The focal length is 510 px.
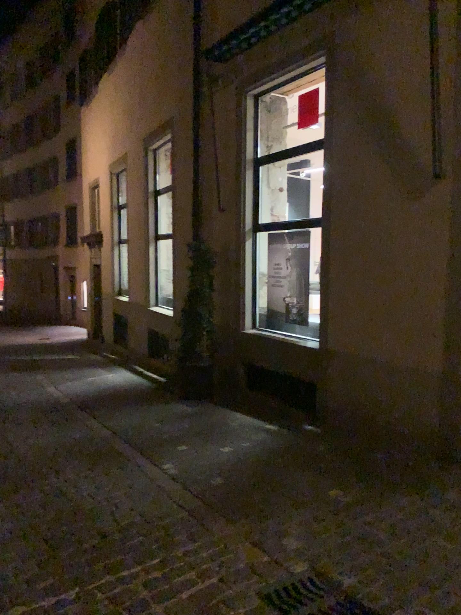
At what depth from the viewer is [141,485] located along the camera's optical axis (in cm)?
404

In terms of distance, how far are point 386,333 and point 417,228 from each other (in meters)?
0.99

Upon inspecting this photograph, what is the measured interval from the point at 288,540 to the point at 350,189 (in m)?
3.20

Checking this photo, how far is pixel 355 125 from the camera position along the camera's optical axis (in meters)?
4.85

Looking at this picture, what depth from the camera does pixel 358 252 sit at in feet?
16.0

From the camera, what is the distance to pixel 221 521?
3.43m

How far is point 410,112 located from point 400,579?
3529 mm

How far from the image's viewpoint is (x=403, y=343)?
176 inches

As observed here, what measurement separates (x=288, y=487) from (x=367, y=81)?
12.0 feet

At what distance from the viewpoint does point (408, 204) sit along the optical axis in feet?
14.4

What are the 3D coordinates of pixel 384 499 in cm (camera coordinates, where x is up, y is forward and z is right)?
(-140, 361, 109)

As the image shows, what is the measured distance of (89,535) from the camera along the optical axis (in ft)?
10.6

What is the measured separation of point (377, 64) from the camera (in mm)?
4641

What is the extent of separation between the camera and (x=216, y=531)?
3.31 meters

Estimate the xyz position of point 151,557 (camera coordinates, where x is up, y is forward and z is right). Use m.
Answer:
(-1.50, 3.00, -0.46)

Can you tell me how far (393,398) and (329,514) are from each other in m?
1.48

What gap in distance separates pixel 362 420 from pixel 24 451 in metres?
3.16

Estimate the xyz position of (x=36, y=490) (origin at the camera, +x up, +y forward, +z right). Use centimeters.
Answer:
(-145, 391, -148)
